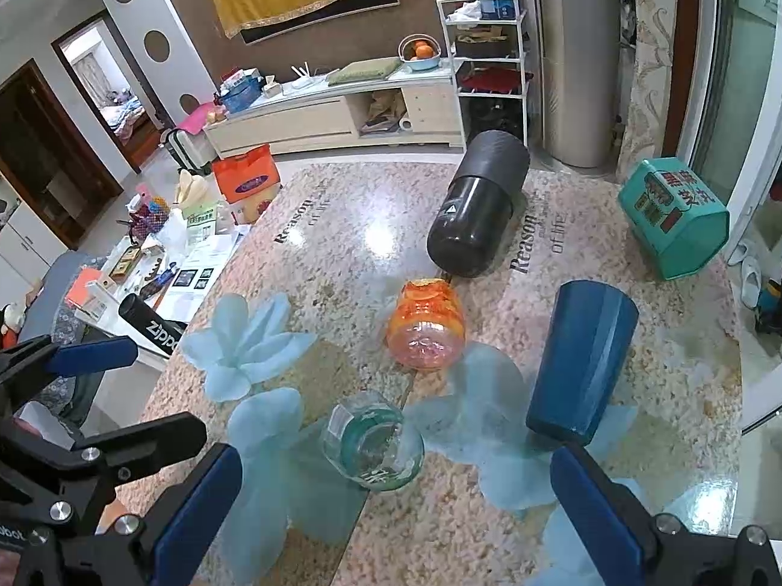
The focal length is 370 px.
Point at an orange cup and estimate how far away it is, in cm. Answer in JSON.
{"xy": [425, 324], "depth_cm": 28.1}
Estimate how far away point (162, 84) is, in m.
2.007
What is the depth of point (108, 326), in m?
1.006
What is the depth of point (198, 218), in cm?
103.2
